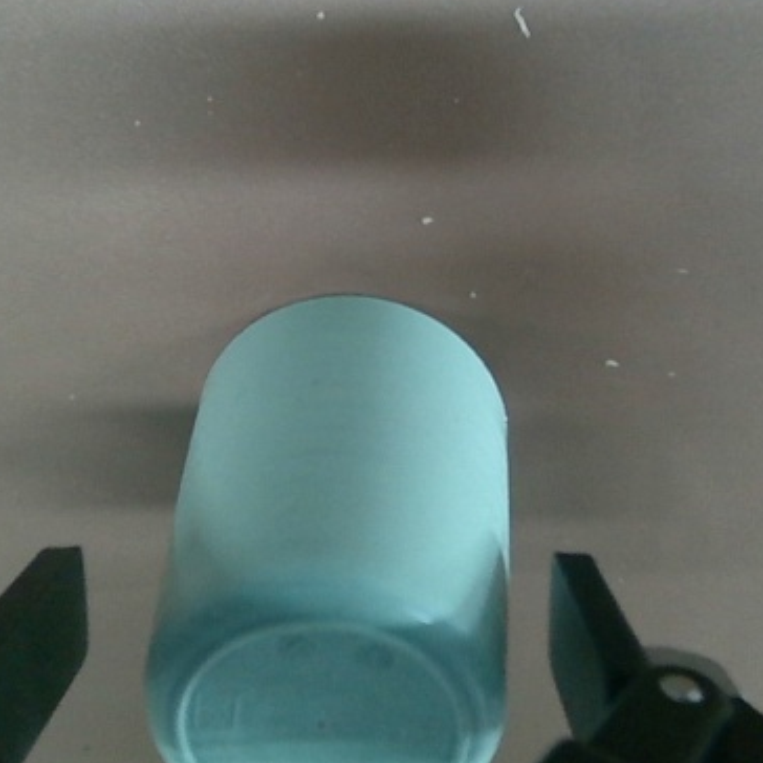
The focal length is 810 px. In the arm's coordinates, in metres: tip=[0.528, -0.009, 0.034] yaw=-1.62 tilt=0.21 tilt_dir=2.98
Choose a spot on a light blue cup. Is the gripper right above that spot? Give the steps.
Light blue cup: at (330, 636)
Where the gripper would land: (327, 573)
Error right in the picture: about 0.005 m
Error up in the picture: about 0.025 m (measured parallel to the ground, though from here the point appears below the landing spot)
Picture right, in the arm's axes = (cos(yaw), sin(yaw)) = (cos(-1.62), sin(-1.62)) = (-0.049, -0.999)
Picture up, in the arm's axes = (-sin(yaw), cos(yaw)) = (0.999, -0.049)
Move = error right * picture right + error up * picture up = 0.005 * (-0.049, -0.999) + 0.025 * (0.999, -0.049) = (0.025, -0.006) m
Target = tip + move = (0.528, -0.009) + (0.025, -0.006) = (0.553, -0.015) m
Distance to move = sqrt(0.025^2 + (-0.006)^2) = 0.026 m
Lined up (within 0.02 m)? 0.026 >= 0.02, so no
